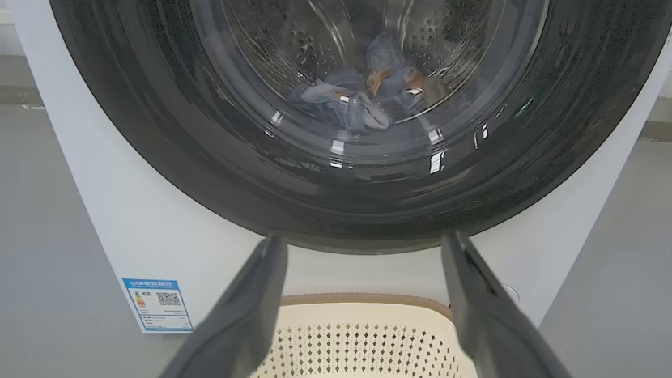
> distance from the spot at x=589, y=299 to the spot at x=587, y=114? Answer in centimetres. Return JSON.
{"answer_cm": 45.0}
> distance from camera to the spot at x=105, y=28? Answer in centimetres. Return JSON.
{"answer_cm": 28.9}
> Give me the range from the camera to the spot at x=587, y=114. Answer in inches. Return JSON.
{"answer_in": 12.4}
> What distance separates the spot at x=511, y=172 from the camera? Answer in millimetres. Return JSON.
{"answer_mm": 352}
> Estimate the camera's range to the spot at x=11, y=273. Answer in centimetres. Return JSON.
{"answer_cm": 62.6}
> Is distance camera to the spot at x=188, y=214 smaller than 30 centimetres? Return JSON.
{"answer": false}
